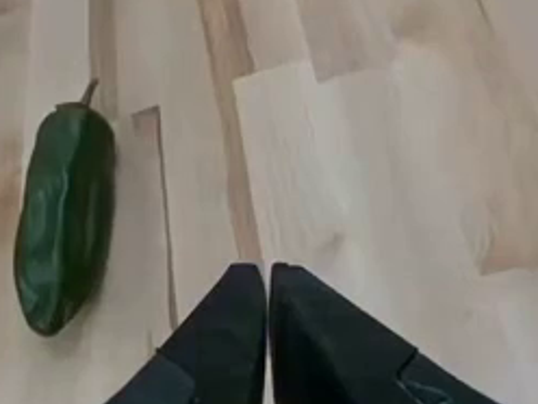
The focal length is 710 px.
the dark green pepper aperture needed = 1.7in
